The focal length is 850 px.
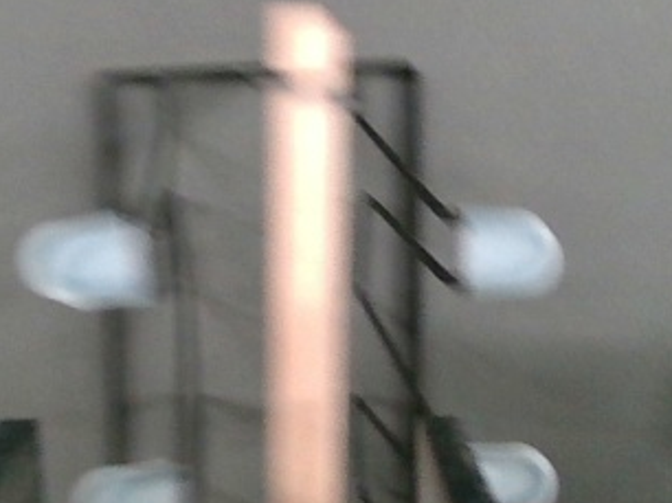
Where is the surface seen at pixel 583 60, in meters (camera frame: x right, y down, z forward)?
(0.108, -0.085, 0.375)

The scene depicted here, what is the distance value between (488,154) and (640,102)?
0.239 ft

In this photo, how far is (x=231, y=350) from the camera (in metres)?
0.38

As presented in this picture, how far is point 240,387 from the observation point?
1.249ft

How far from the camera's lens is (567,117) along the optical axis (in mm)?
379

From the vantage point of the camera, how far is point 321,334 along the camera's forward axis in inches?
8.17

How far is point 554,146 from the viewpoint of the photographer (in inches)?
14.99

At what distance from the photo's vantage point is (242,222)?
0.37 metres

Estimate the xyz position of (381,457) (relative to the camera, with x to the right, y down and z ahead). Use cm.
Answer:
(1.9, 9.2, 39.6)

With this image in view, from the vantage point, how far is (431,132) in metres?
0.37

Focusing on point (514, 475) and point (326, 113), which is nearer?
point (326, 113)

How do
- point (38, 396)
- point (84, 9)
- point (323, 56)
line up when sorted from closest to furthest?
point (323, 56), point (84, 9), point (38, 396)

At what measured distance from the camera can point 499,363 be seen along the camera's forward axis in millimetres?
397

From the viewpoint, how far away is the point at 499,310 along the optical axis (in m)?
0.39

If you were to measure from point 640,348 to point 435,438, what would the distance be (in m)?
0.28

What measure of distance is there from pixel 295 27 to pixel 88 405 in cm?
23.7

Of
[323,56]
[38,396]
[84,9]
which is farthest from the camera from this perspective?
[38,396]

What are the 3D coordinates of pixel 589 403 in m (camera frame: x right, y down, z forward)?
(0.116, 0.069, 0.407)

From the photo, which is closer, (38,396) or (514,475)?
(514,475)

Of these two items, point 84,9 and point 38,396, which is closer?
point 84,9

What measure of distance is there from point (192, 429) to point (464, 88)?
0.19 m

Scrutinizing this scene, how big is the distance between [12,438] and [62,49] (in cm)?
23.1

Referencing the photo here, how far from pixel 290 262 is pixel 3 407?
219 mm
